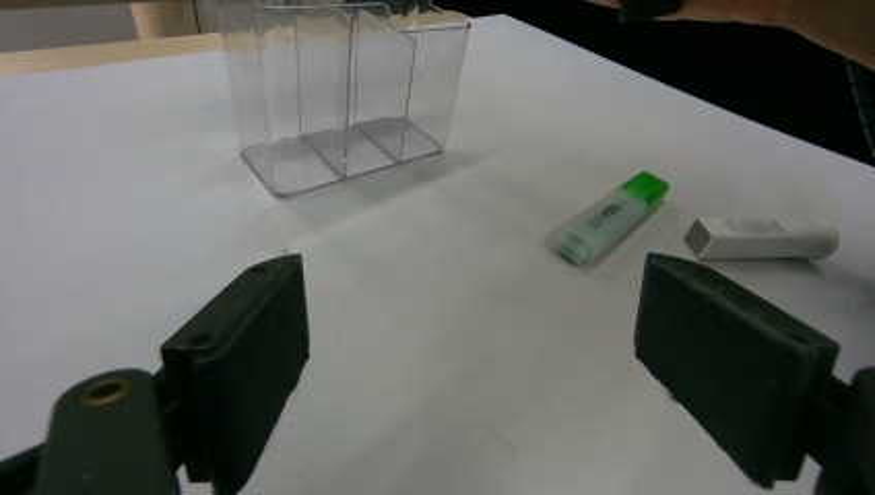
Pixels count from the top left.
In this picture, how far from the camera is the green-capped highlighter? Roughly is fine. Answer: Around 26 centimetres.
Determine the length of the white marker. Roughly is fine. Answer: Around 10 centimetres.
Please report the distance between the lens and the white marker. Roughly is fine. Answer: Around 26 centimetres.
